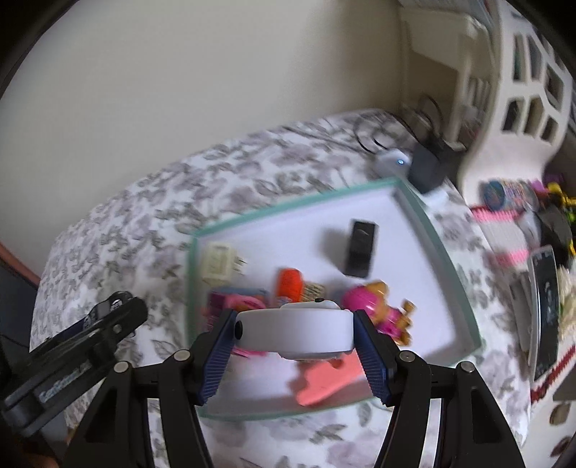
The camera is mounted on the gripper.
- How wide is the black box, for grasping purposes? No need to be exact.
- It measures about 25 millimetres.
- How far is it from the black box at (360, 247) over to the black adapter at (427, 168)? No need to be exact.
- That's roughly 135 millimetres.
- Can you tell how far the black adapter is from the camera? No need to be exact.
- Maybe 211 millimetres.
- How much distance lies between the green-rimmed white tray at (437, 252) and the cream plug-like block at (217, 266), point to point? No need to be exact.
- Somewhere around 257 millimetres.
